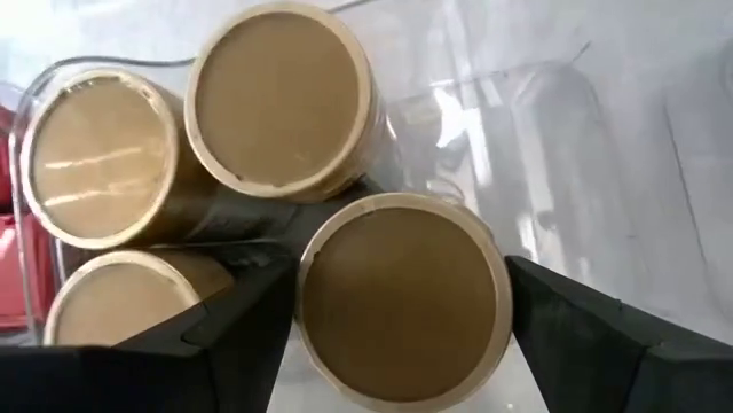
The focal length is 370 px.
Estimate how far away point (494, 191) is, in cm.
20.4
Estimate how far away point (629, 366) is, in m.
0.061
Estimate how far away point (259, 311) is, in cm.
7.6
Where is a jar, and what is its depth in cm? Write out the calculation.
Location: (403, 301)
Opposite edges: (296, 302), (512, 302)
Apparent span = 512 - 296 = 216 px
Physical span ~ 5.5 cm
Distance from the camera = focal length * physical span / apparent span = 370 * 5.5 / 216 = 9.4 cm
